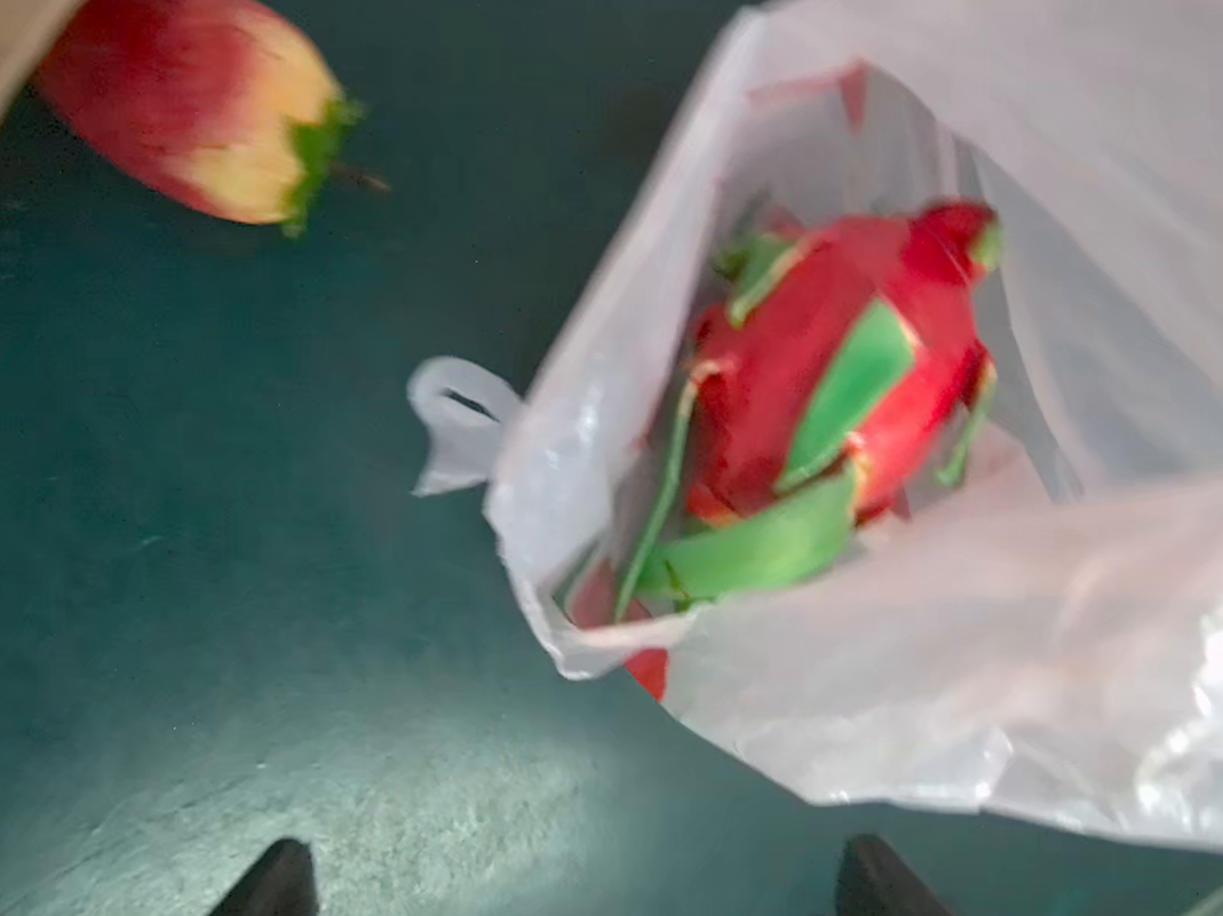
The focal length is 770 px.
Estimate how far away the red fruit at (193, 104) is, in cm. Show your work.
Physical size: about 5.2 cm
Edge pixels: (147, 187), (253, 0)
Apparent size = sqrt((253 - 147)^2 + (187 - 0)^2) = 215 px
Depth = focal length * physical size / apparent size = 770 * 5.2 / 215 = 18.6 cm
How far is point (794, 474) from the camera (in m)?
0.244
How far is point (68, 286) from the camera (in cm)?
20.8
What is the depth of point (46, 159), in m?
0.204
